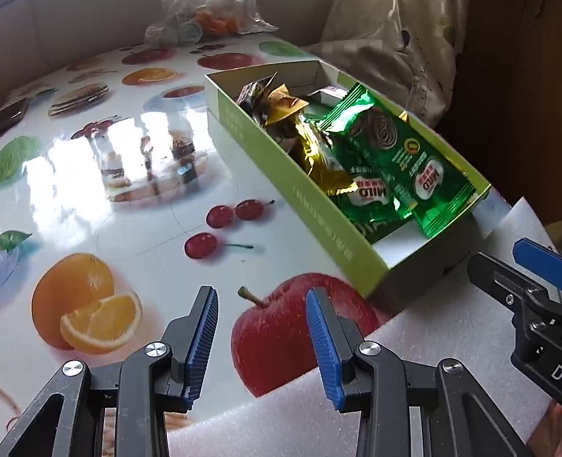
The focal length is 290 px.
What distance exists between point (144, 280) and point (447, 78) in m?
0.734

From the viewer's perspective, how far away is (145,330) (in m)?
0.133

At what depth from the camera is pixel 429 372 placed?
0.232ft

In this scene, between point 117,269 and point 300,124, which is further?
point 300,124

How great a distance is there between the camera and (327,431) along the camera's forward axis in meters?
0.108

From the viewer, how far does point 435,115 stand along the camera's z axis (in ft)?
1.840

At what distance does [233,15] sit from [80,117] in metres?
0.321

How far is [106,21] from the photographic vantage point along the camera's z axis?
37.7 centimetres

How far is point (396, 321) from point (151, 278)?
0.143 metres

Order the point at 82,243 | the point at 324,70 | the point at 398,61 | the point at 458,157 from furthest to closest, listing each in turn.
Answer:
1. the point at 398,61
2. the point at 324,70
3. the point at 458,157
4. the point at 82,243

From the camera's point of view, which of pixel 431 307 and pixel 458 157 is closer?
pixel 431 307

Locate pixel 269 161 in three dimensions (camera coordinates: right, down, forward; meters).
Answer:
(-0.008, -0.047, 0.196)

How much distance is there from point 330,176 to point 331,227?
0.039 metres

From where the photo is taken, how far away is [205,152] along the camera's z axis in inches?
8.81

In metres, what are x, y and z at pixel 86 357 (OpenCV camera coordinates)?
(-0.104, 0.071, 0.116)

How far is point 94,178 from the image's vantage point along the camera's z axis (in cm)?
19.4

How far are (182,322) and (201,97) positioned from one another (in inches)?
10.56

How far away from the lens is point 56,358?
111 mm

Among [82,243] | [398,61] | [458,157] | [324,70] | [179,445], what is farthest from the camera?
[398,61]

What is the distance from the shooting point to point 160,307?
143 mm

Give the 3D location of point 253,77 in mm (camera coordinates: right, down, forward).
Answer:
(-27, -160, 272)

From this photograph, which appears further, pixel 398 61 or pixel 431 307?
pixel 398 61

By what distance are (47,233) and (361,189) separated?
0.232 metres
